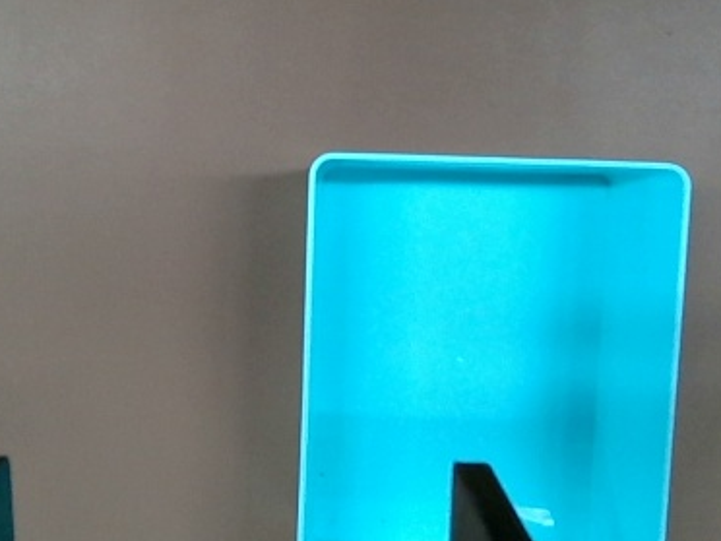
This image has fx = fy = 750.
the turquoise bin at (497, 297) L-R distance from jaws = 18 cm to the right
the turquoise bin approach depth from the jaw tips = 41 cm
